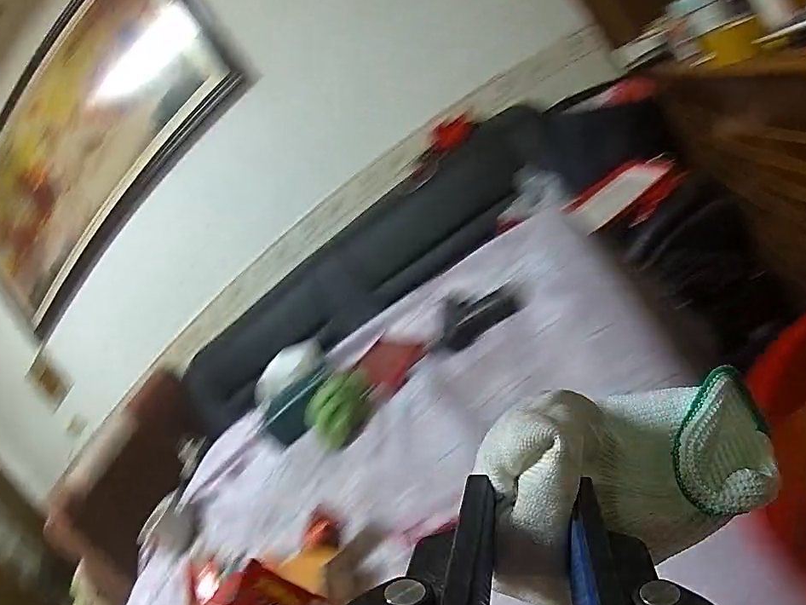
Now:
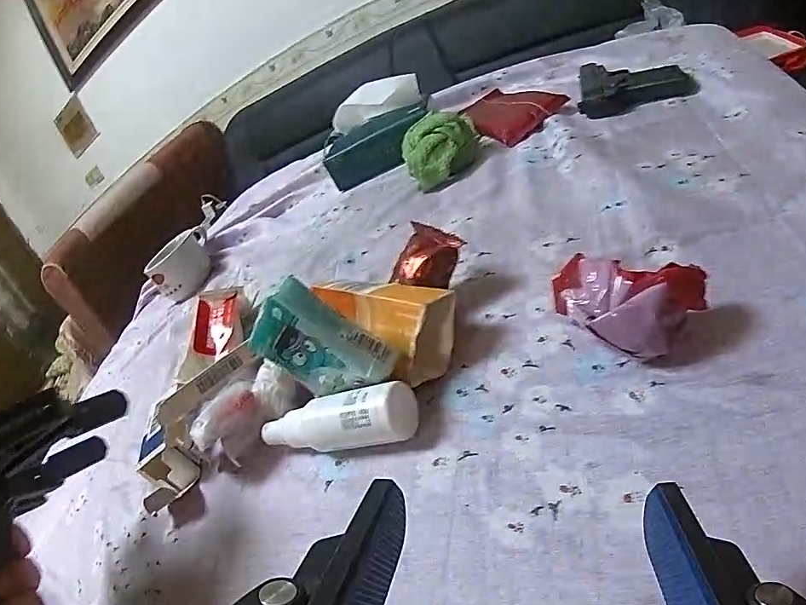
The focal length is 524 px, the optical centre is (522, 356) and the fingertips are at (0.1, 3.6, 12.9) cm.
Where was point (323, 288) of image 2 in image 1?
[265, 556]
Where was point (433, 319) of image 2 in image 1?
[332, 573]
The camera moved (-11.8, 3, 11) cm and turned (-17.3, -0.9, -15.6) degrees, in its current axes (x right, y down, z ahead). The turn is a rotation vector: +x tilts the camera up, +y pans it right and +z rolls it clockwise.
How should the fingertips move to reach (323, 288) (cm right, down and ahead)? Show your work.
Same point in image 1: (265, 556)
Lens distortion: too large to triangulate
Depth ≈ 30.9 cm
Right of the camera ≈ -12.4 cm
Down from the camera ≈ -4.2 cm
Offset = (right, down, depth) - fingertips = (-12.4, -4.2, 30.9) - (0.1, 3.6, 12.9) = (-12.5, -7.8, 18.0) cm
Would the fingertips close on that exact spot? no
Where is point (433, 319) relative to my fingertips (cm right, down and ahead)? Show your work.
Same point in image 1: (332, 573)
Lens distortion: too large to triangulate
Depth ≈ 27.2 cm
Right of the camera = (x - centre x) * depth / focal length = (433 - 522) * 27.2 / 524 = -4.6 cm
Down from the camera = (y - centre y) * depth / focal length = (319 - 356) * 27.2 / 524 = -1.9 cm
Offset = (right, down, depth) - fingertips = (-4.6, -1.9, 27.2) - (0.1, 3.6, 12.9) = (-4.7, -5.5, 14.3) cm
Would the fingertips close on that exact spot? no
